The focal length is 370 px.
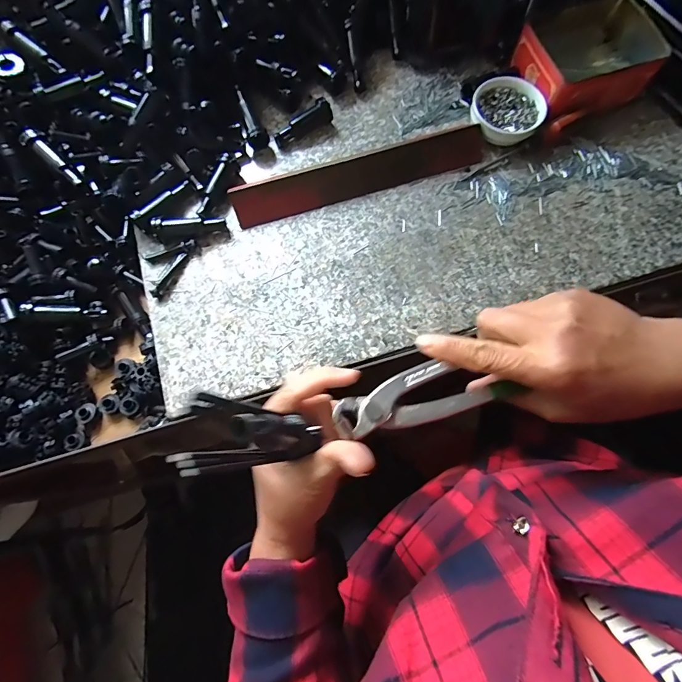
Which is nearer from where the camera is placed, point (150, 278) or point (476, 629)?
point (476, 629)

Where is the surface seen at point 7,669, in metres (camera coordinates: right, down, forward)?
(-0.830, 0.816, 0.931)

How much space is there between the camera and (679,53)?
407 mm

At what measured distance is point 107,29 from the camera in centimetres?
38.2

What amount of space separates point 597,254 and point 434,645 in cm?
36.1

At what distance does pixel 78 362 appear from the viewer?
0.353m

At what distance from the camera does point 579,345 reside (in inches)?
8.29

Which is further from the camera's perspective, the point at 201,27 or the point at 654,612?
the point at 201,27

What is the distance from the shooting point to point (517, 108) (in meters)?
0.397

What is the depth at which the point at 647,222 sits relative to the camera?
0.379m

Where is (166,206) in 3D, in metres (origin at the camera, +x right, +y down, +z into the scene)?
(-0.176, -0.135, 0.376)

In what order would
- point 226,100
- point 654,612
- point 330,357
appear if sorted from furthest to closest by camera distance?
1. point 226,100
2. point 330,357
3. point 654,612

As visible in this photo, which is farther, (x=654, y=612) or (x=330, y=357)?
(x=330, y=357)

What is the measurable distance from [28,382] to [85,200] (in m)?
0.179

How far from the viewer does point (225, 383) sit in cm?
33.3

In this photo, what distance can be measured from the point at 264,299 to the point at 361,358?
0.353ft

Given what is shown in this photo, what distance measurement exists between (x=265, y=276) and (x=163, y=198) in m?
0.128

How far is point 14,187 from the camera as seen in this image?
0.368 m

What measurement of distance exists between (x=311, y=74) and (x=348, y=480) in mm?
499

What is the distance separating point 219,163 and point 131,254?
12.7 cm

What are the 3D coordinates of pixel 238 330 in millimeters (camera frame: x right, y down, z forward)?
(-95, -10, 347)

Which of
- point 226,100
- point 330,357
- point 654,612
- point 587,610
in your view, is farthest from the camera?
point 226,100

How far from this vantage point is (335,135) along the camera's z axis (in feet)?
1.354
